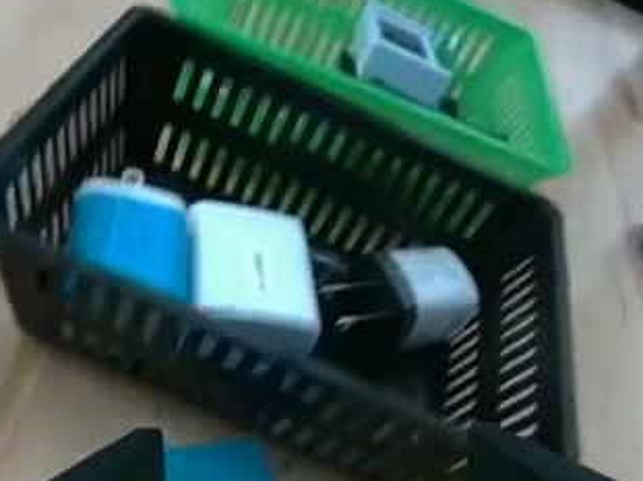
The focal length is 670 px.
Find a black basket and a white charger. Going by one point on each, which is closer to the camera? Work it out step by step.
Black basket: pixel (166, 104), depth ~ 22.5 cm
White charger: pixel (255, 294), depth ~ 18.5 cm
Compare the depths: 18.5 < 22.5
Closer to the camera: white charger
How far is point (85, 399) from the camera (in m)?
0.184
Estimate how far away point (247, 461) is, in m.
0.171
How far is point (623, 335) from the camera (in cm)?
28.6
